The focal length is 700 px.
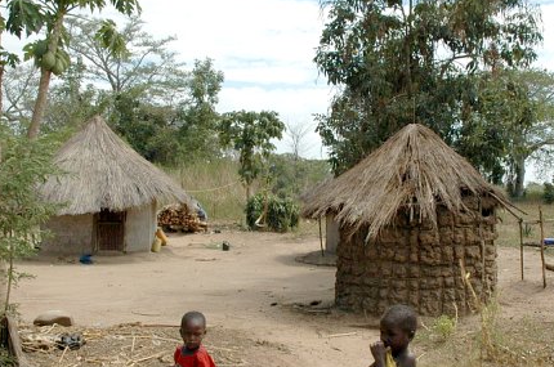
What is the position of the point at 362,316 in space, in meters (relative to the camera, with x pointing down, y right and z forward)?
(1.69, 1.09, 8.81)

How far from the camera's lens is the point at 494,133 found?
1167 cm

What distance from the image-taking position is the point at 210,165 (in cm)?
2749

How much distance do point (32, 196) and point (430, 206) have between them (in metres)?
4.75

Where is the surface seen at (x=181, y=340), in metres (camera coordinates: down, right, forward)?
(1.50, -0.91, 6.68)

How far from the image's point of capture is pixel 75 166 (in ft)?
52.7

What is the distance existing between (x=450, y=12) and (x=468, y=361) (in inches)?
283

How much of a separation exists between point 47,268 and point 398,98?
7.70 metres

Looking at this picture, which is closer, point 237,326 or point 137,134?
point 237,326

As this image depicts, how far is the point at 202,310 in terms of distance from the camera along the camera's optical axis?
9466mm

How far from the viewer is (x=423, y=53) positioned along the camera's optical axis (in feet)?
40.0

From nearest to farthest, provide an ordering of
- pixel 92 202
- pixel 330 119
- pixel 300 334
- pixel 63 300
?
pixel 300 334
pixel 63 300
pixel 330 119
pixel 92 202

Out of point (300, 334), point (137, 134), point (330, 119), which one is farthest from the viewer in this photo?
point (137, 134)

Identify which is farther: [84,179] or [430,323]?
[84,179]

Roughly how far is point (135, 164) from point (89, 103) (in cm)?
1351

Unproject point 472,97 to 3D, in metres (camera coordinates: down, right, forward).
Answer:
(-1.45, 3.29, 11.68)

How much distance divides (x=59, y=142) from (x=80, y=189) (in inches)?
399

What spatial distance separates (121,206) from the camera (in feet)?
50.2

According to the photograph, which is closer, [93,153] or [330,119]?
[330,119]

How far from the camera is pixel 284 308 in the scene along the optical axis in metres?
9.65

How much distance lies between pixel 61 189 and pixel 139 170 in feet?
6.03

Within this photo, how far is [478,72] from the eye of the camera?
1186 cm

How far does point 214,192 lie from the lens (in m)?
26.2
